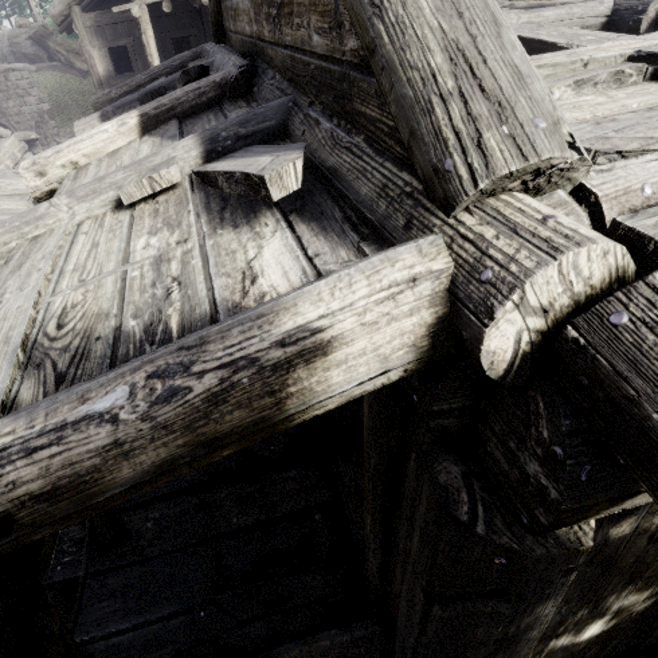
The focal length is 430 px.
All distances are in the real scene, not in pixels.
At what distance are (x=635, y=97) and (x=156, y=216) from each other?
3020 millimetres

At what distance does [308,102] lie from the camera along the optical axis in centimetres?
280

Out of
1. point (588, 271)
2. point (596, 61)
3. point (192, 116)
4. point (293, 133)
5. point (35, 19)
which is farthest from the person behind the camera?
point (35, 19)

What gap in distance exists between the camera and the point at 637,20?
16.9 feet

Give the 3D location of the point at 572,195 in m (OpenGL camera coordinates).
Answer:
(0.77, 0.43, -1.45)

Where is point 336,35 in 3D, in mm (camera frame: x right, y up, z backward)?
(26, 1384, -2054)

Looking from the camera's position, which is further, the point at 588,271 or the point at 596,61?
the point at 596,61

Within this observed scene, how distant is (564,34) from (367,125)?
3.39 metres

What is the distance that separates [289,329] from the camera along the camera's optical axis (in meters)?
1.26

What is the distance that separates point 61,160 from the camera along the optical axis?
4.18 m

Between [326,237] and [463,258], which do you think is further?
[326,237]

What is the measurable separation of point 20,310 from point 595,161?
2818 mm

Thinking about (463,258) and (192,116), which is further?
(192,116)

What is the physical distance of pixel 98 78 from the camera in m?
16.3

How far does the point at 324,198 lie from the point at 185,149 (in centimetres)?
142

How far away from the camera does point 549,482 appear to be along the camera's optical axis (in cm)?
126

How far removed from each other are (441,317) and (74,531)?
13.9ft

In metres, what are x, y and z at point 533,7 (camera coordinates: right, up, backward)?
(2.97, 4.72, -6.63)

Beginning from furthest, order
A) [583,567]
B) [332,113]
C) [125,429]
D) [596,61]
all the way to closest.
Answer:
[596,61], [332,113], [583,567], [125,429]

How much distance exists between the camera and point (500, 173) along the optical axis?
1232 millimetres

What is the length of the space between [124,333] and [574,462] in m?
1.61

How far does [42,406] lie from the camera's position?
49.7 inches

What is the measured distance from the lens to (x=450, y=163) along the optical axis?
52.5 inches
